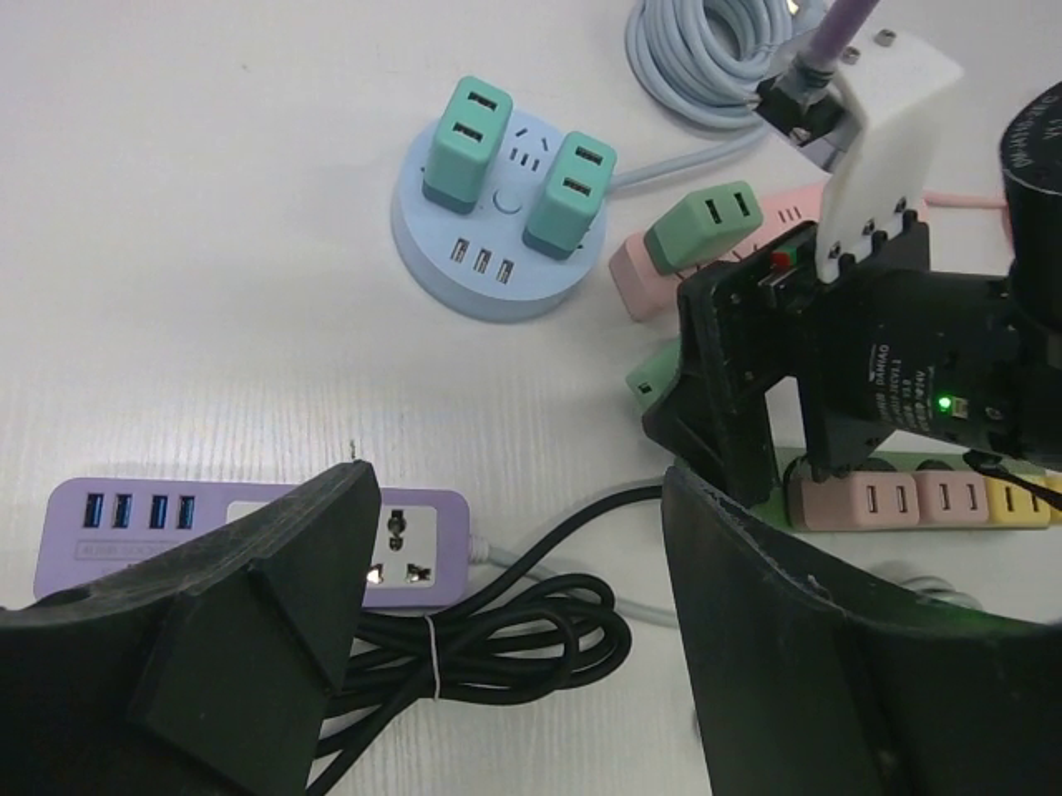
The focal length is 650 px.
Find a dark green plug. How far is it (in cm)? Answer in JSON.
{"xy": [714, 219], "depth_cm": 31.1}
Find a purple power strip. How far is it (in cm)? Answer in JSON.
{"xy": [105, 523], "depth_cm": 24.0}
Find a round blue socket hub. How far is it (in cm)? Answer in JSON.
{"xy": [470, 261], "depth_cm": 31.1}
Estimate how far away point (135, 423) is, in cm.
27.7
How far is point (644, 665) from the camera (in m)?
0.323
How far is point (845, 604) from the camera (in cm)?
7.2
